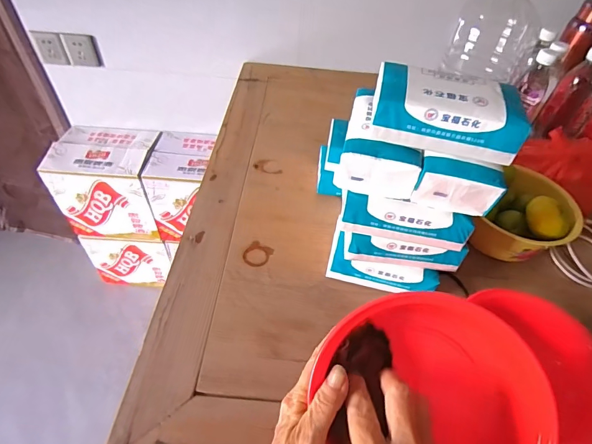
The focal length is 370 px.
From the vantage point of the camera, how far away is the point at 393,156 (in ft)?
1.380

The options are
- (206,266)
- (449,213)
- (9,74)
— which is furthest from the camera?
(9,74)

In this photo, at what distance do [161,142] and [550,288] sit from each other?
1099 mm

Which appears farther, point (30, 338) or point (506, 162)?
point (30, 338)

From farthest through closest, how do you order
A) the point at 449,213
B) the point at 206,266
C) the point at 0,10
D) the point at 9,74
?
the point at 9,74 → the point at 0,10 → the point at 206,266 → the point at 449,213

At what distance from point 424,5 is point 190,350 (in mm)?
1488

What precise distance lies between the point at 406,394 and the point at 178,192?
1.000 meters

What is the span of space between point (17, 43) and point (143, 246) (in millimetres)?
707

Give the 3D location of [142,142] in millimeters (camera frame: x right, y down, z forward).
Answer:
(-497, -257, 1210)

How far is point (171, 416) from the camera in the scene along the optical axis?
432 mm

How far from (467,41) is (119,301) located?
151.7 centimetres

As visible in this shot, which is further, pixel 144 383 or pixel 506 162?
pixel 144 383

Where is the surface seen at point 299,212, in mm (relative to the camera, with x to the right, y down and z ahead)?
(6, -16, 674)

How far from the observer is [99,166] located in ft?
3.712

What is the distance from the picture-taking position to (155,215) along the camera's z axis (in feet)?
3.987

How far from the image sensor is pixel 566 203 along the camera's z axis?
594mm

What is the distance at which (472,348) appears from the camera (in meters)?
0.312

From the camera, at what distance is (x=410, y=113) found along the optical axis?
38.9 centimetres

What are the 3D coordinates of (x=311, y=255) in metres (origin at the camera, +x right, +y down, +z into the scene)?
(0.025, 0.054, 0.604)

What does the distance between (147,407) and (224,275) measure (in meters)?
0.200

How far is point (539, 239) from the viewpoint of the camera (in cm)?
58.2

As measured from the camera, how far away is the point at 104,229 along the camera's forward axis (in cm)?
130.0

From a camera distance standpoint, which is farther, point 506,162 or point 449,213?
point 449,213
